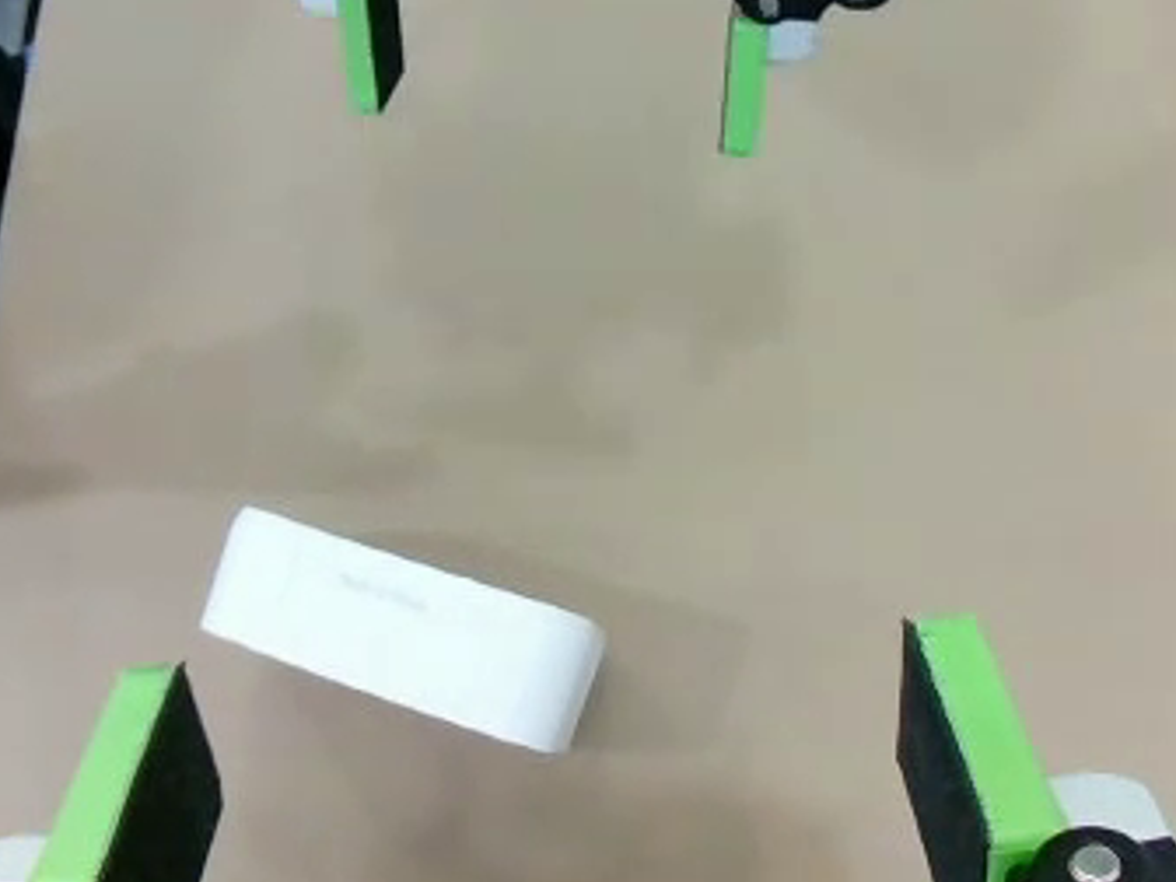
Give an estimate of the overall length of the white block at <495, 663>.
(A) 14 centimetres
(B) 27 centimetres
A
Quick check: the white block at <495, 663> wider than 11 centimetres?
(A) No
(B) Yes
A
